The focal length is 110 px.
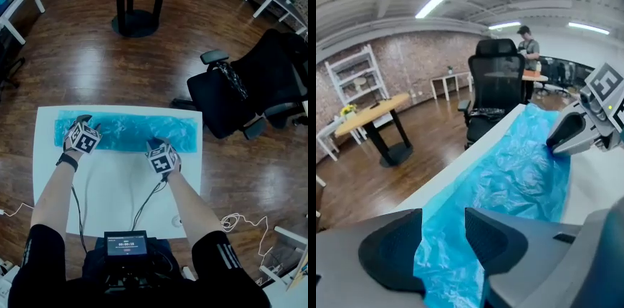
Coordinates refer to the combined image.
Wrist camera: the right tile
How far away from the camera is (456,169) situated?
0.648 ft

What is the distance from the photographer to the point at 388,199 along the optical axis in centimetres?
88.2

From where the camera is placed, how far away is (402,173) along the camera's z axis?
3.712 feet

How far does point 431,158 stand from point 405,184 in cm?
45.1

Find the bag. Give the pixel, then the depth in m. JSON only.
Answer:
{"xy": [522, 173], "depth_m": 0.191}

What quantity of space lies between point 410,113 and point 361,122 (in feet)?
7.595

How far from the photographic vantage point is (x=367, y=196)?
86.9 cm

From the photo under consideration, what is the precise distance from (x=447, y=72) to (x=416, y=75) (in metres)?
1.265

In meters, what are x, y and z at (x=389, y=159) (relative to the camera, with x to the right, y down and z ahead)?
(-1.025, 0.073, 1.139)

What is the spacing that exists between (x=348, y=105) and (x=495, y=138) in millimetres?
1699

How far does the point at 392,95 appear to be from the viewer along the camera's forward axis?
234.1 centimetres

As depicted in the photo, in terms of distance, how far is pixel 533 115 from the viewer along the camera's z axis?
1.123ft

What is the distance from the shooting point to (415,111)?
8.806 feet

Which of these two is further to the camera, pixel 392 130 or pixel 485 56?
pixel 392 130

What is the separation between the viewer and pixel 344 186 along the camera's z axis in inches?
35.34

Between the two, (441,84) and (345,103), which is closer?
(345,103)

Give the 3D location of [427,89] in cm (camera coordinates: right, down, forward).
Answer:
(-131.7, -222.6, 313.5)

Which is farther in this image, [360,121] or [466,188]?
[360,121]
